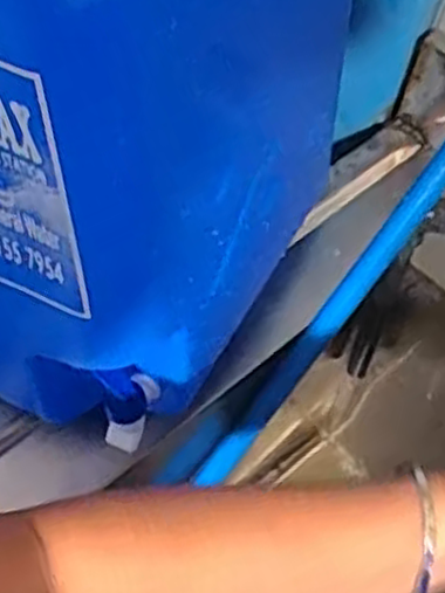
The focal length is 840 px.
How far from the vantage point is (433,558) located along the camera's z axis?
387 mm

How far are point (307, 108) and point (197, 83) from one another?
19.5cm

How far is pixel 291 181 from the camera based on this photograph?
1.894 ft

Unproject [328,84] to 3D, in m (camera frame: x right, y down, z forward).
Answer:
(0.074, -0.150, 0.590)

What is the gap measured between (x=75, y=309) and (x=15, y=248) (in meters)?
0.044

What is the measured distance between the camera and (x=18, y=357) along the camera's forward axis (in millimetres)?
513

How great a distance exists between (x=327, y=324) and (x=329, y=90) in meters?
0.176

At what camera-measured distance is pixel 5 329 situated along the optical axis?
1.621 feet

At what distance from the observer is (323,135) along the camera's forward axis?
0.626m

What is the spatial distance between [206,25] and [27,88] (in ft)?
0.321

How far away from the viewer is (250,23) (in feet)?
1.422

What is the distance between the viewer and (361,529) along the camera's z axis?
1.252 ft

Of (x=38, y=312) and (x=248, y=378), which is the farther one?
(x=248, y=378)

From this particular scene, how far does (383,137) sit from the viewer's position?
0.786m

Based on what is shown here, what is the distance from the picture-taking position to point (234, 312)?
57.8cm

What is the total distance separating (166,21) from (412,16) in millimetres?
482

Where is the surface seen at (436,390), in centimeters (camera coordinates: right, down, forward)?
(24.6, 10.7, 100.2)

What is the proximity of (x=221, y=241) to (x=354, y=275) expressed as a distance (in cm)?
16.9

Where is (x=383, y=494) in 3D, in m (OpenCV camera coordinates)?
(0.071, 0.088, 0.389)
